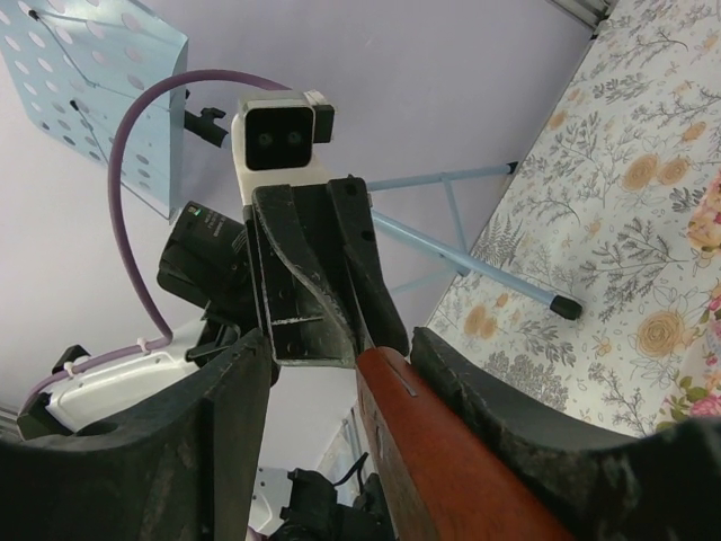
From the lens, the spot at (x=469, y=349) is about 641mm away.
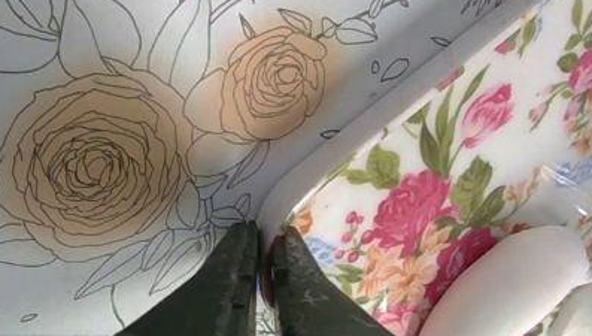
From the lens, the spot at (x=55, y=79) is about 113mm away.
